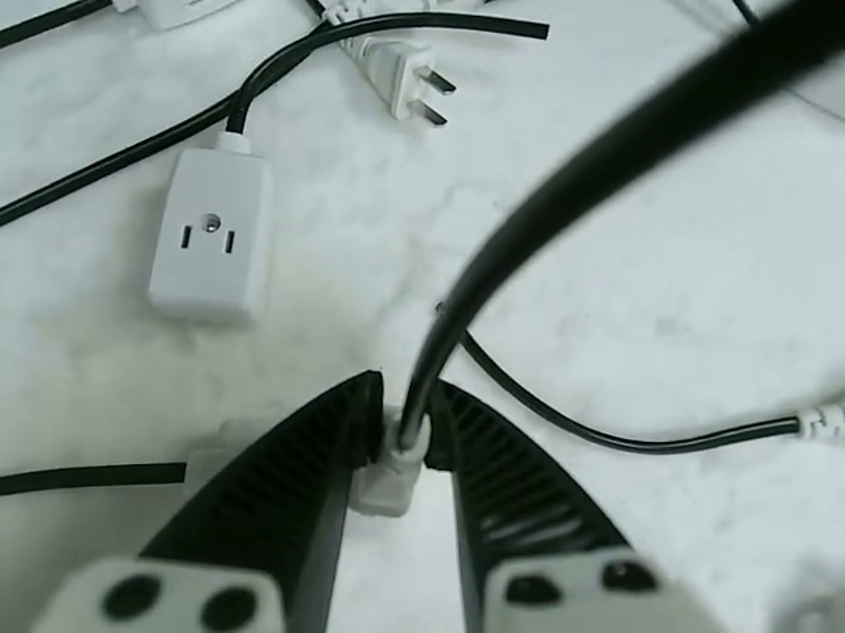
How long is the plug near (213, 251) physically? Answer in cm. Roughly 5.9 centimetres at its longest.
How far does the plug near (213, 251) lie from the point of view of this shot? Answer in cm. 16.8 centimetres.
